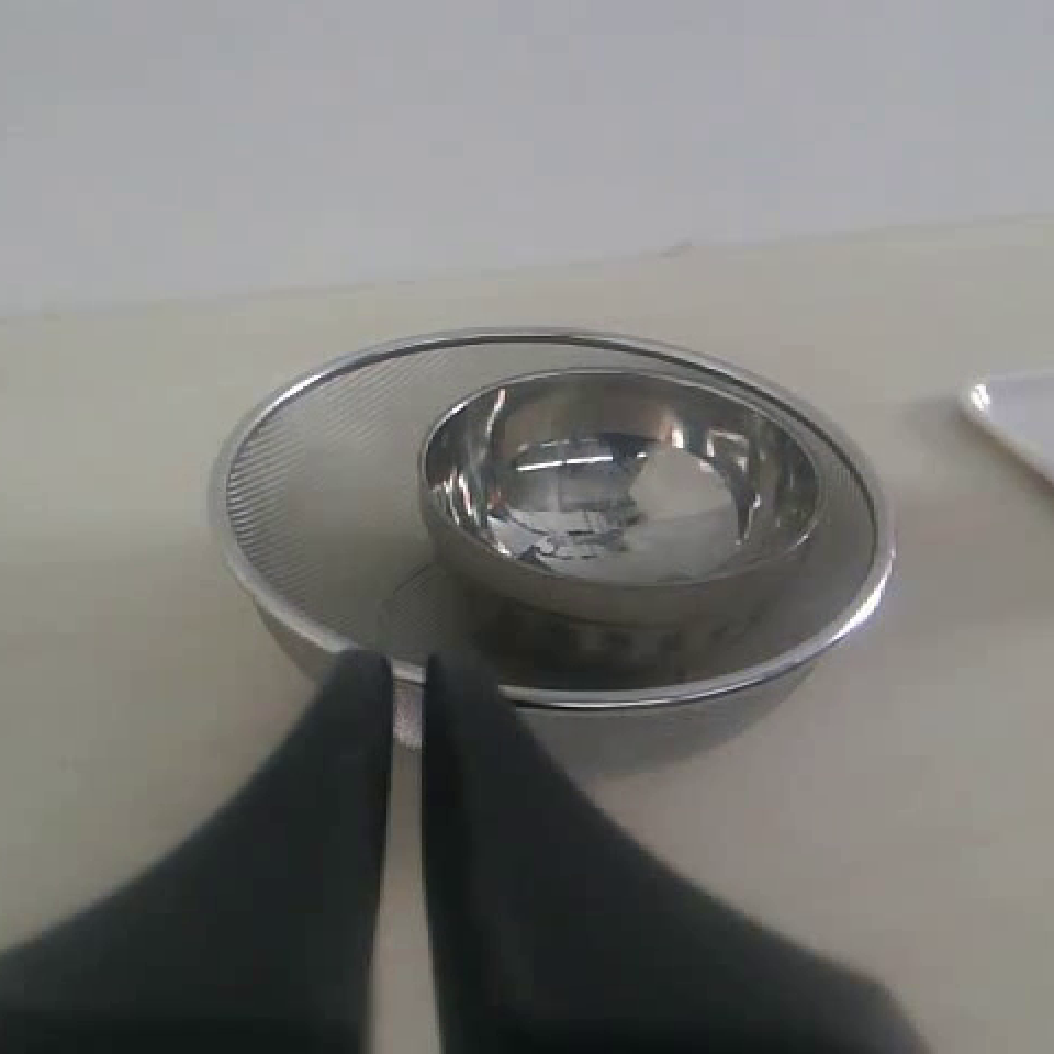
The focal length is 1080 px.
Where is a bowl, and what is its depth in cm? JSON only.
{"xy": [615, 503], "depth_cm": 35.5}
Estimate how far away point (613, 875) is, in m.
0.069
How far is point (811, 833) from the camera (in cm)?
31.6
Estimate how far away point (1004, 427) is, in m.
0.516
